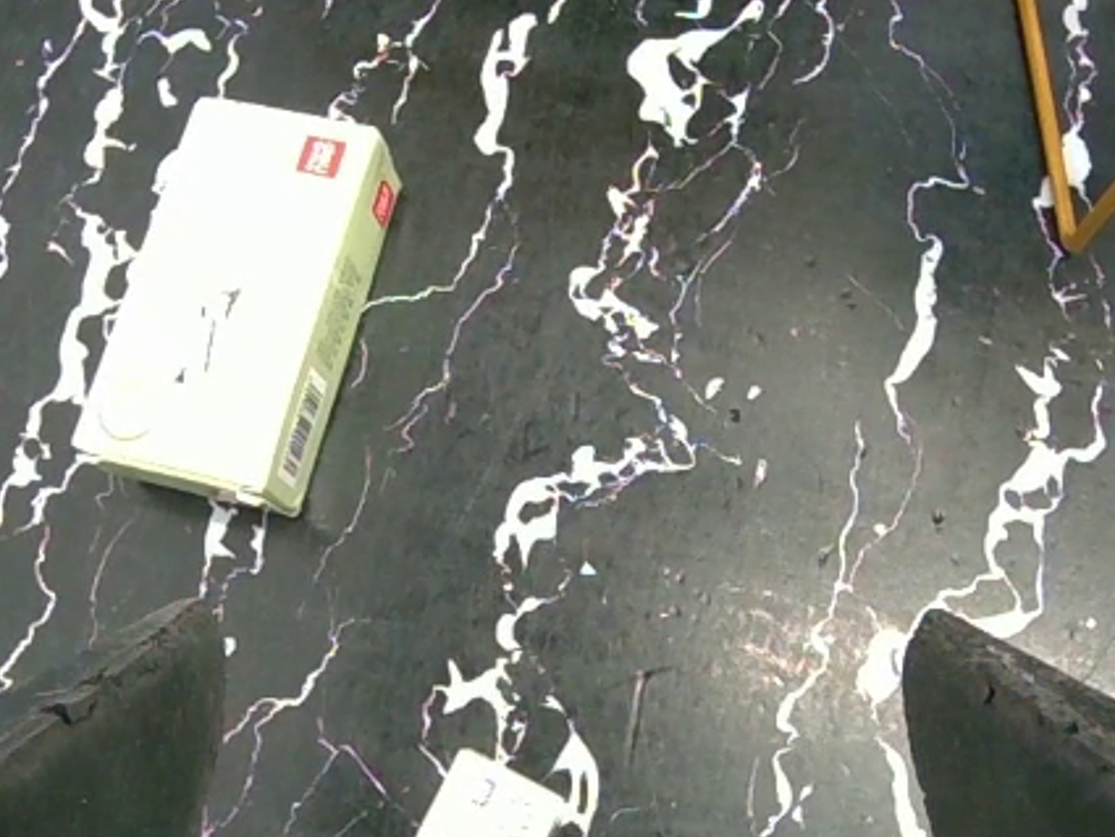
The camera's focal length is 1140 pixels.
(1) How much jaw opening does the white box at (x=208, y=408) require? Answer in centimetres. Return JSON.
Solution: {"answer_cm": 6.3}
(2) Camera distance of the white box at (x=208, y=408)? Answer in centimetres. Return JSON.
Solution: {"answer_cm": 30.3}
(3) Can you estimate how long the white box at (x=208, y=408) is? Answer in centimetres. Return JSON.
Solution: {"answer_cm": 11.2}
